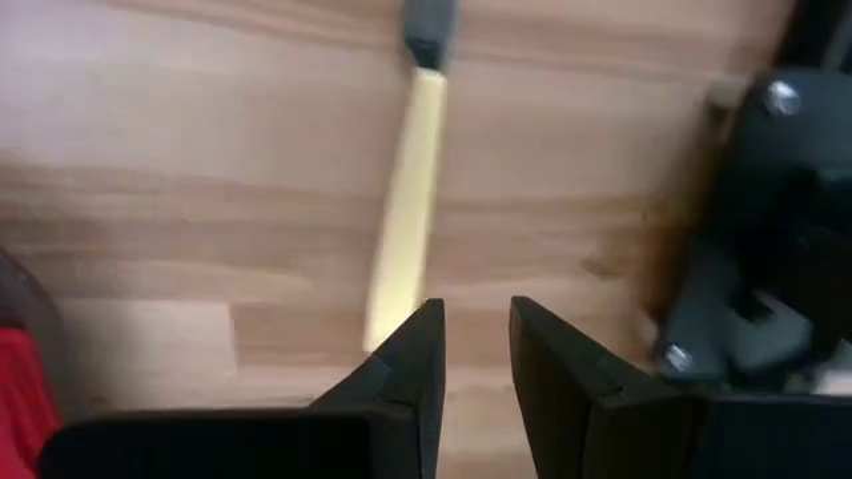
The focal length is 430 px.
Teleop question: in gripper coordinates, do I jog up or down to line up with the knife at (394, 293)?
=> Shift down.
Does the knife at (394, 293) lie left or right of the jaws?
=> Should be left.
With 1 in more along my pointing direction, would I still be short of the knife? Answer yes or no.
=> Yes.
